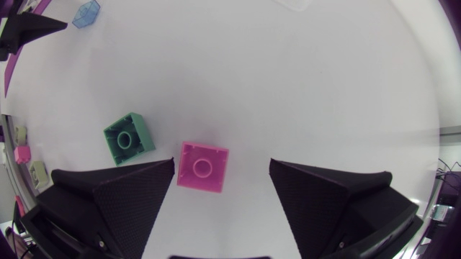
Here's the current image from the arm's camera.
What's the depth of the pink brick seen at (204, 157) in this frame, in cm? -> 10.9 cm
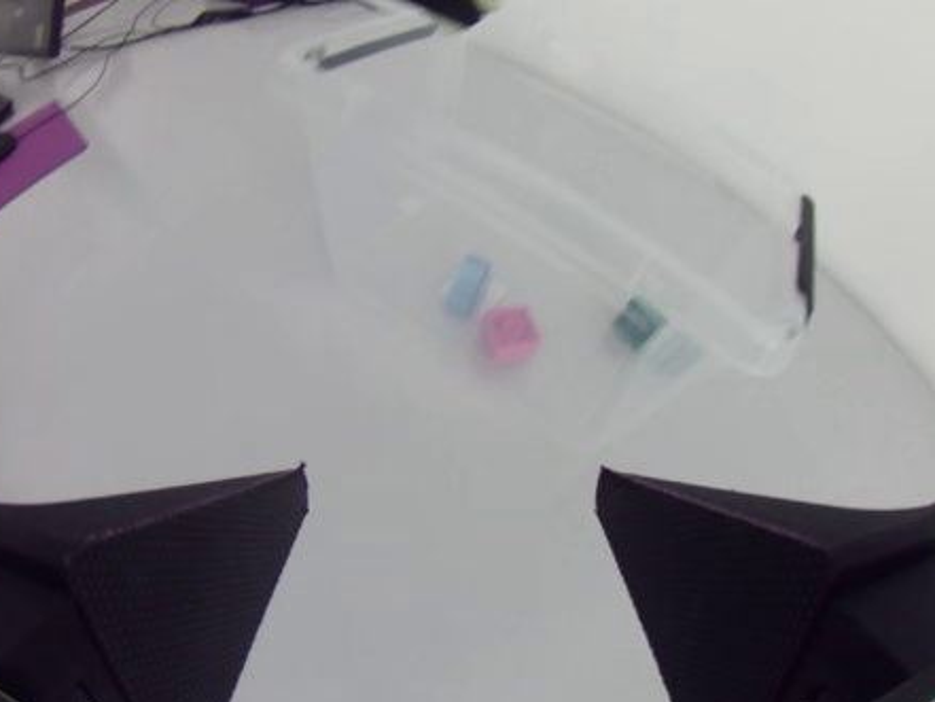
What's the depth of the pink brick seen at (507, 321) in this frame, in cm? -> 34.7 cm
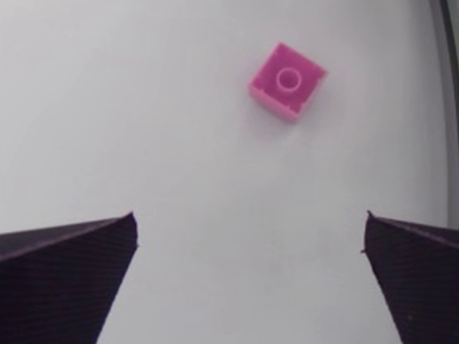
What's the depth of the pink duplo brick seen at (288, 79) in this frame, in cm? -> 20.2 cm
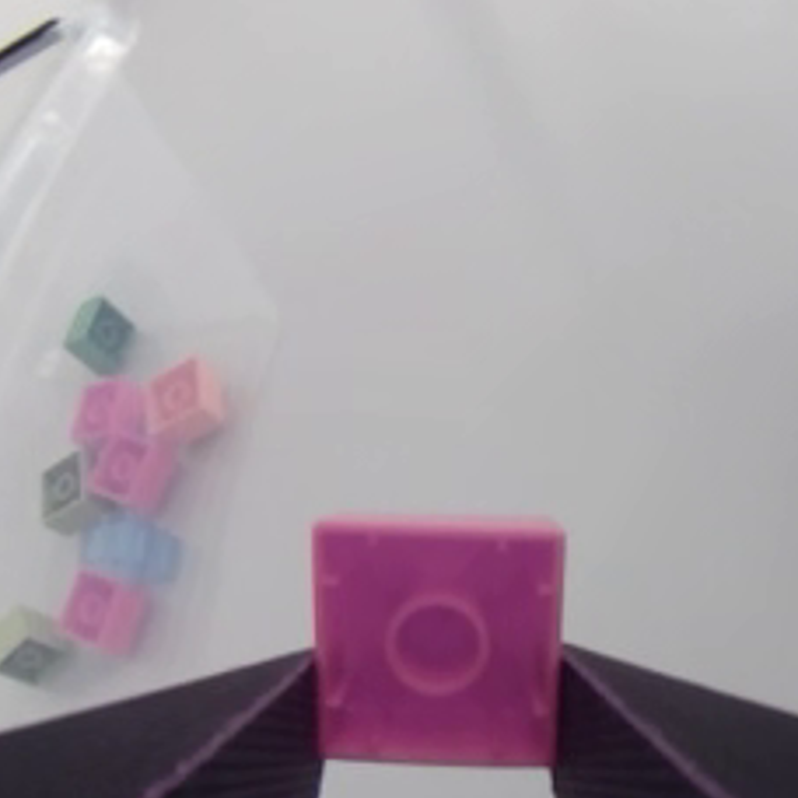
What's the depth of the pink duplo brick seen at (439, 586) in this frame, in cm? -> 9.4 cm
